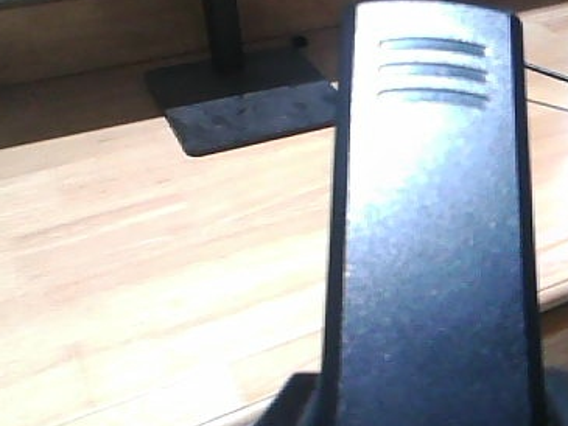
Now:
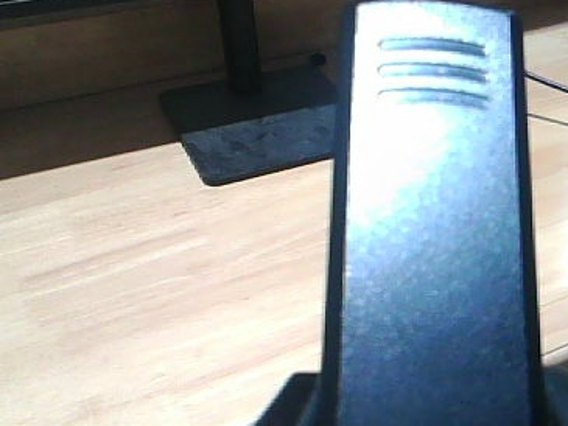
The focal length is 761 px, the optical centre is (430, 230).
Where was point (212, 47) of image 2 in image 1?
[196, 29]
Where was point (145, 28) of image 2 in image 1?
[132, 10]
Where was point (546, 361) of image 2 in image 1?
hidden
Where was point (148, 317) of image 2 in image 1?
[130, 273]
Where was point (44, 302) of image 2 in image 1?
[32, 259]
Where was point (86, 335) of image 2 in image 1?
[71, 287]
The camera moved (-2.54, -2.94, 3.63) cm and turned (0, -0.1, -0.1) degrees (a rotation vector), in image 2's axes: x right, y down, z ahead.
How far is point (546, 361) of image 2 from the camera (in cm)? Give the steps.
Same point in image 1: hidden, so can't triangulate
Estimated depth ≈ 51.2 cm
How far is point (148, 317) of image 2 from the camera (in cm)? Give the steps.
Same point in image 1: (130, 273)
Lens distortion: small
Without the rotation = (130, 273) rotated by (0, 0.1, 0.1) degrees = (131, 272)
Disparity in y = 272 - 317 = -45 px
Pixels from centre = 272 - 230 = 42 px
Depth = (focal length × move down - pixels from centre × move ahead) / disparity = (761 × (-2.94) - 42 × 3.63) / (-45) = (-2237.34 - 152.46) / (-45) = -2389.8 / (-45) = 53.1 cm
